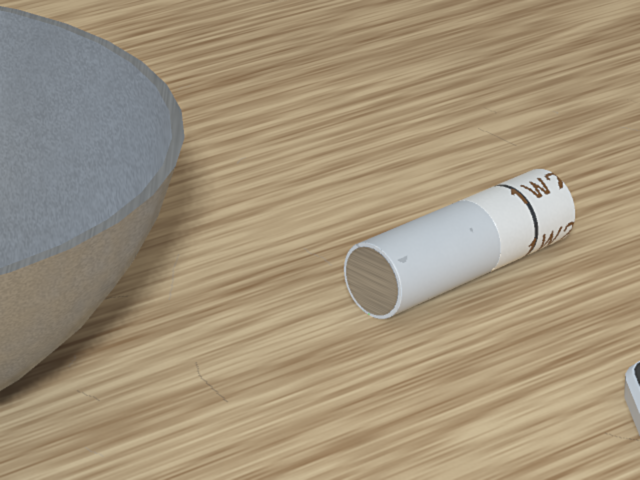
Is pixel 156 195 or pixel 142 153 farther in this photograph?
pixel 142 153

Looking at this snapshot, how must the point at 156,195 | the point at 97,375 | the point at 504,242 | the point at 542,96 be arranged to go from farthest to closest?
the point at 542,96 → the point at 504,242 → the point at 97,375 → the point at 156,195

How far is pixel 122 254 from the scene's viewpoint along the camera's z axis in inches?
23.27

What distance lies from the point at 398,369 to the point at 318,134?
148 millimetres

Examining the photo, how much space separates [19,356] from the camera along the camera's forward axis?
58.3cm

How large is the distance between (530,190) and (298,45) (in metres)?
0.17

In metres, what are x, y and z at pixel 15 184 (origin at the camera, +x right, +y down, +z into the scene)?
(-0.081, -0.015, 0.685)

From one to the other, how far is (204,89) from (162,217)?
3.72 inches

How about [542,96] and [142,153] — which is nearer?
[142,153]

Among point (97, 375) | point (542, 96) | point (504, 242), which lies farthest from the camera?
point (542, 96)

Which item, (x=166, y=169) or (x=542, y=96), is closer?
(x=166, y=169)

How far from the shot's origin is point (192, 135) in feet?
2.56

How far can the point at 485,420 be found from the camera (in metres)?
0.63

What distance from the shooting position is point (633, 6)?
35.03 inches

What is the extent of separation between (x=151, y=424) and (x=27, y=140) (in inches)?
3.99

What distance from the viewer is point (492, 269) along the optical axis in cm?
69.6

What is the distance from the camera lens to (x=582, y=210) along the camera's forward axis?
74.0 centimetres

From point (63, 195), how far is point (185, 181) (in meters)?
0.08

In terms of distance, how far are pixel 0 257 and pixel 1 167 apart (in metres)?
0.03

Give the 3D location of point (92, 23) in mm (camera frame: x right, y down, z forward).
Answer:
(-76, -72, 863)

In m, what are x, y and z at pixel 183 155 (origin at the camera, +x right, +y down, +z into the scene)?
(-0.041, -0.025, 0.768)

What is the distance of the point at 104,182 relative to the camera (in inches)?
26.04

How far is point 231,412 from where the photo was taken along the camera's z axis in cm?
63.1
